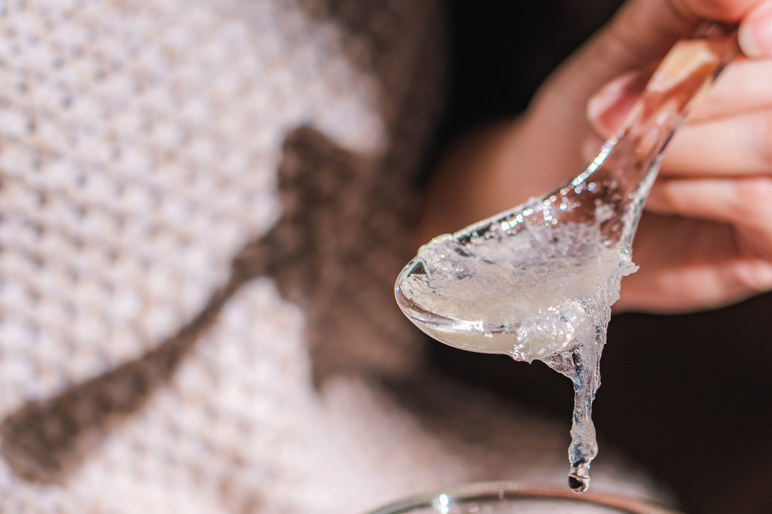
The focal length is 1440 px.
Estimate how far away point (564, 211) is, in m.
0.315
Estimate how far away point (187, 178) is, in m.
0.368
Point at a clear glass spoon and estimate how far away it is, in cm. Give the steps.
Location: (561, 247)
Opposite edges: (485, 352), (724, 27)
Apparent size = √((724 − 485)² + (352 − 27)²) = 403 px
True size ≈ 8.3 cm
Depth = focal length × true size ÷ apparent size = 1440 × 8.3 ÷ 403 = 29.7 cm
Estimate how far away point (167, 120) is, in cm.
36.2
